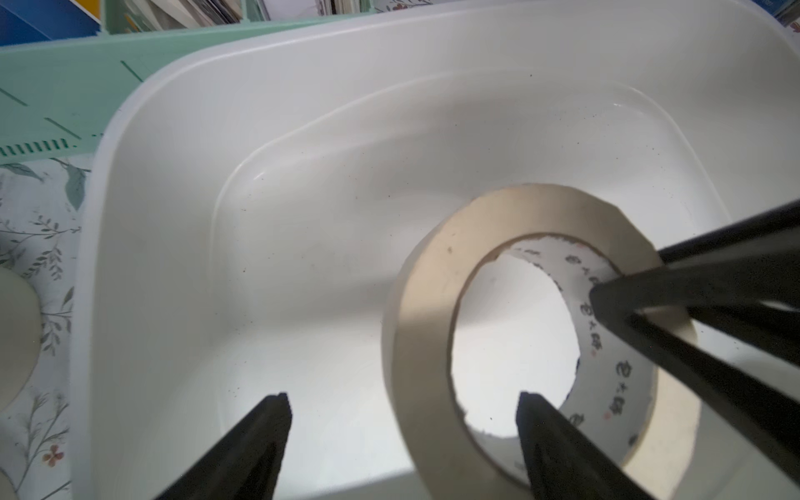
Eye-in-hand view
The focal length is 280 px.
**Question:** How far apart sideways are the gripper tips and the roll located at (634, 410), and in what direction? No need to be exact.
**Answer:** From here, 0.10 metres right.

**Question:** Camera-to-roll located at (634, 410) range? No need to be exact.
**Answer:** Close to 0.12 metres.

